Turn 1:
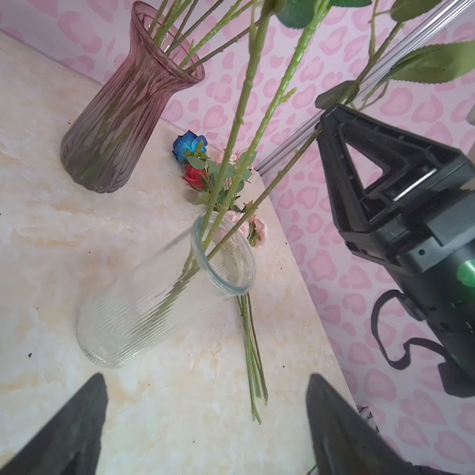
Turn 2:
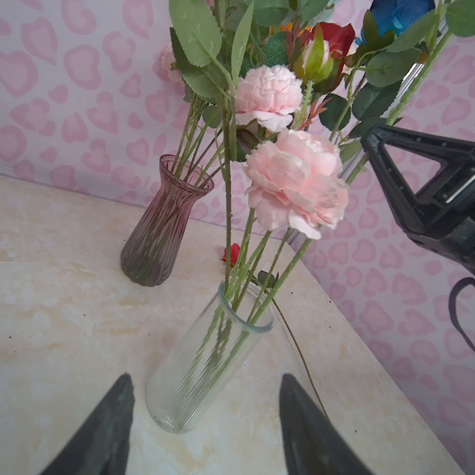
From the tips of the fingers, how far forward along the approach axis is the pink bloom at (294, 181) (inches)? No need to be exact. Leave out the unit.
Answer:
4
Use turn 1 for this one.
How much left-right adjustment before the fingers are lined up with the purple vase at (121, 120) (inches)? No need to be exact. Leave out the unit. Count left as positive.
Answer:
4
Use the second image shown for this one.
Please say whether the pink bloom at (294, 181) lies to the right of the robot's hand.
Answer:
yes
